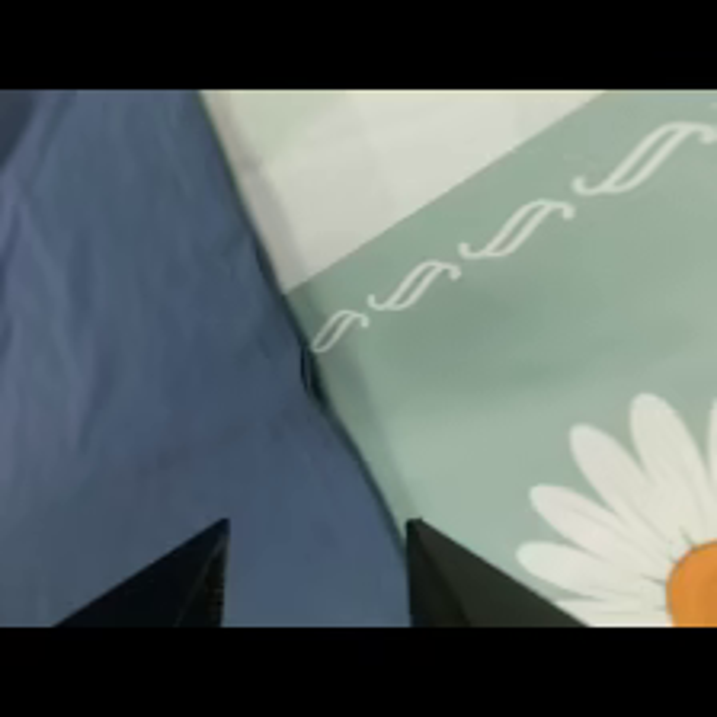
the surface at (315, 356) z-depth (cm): 26
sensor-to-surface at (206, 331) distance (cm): 28
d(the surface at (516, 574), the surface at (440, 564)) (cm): 8
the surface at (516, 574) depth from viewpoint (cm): 23
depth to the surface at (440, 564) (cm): 16
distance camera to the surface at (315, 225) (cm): 24
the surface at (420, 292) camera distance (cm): 23
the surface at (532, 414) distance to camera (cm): 22
